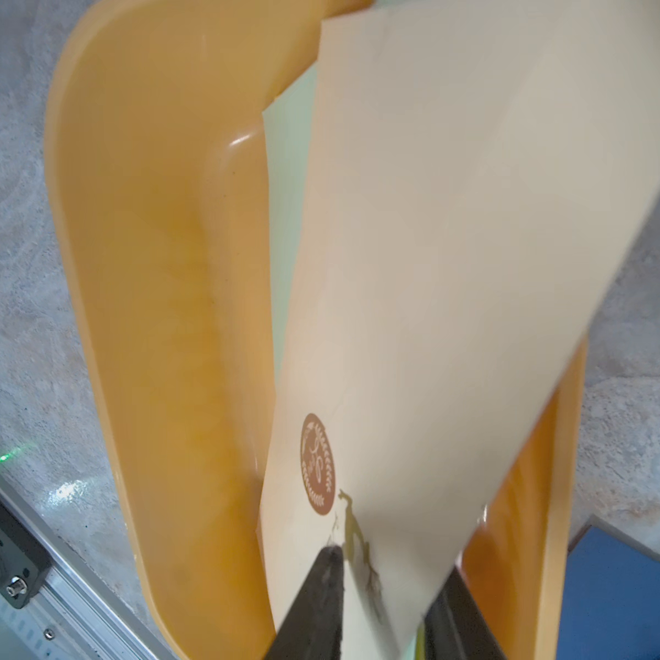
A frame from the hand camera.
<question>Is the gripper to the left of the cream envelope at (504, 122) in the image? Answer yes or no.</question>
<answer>Yes</answer>
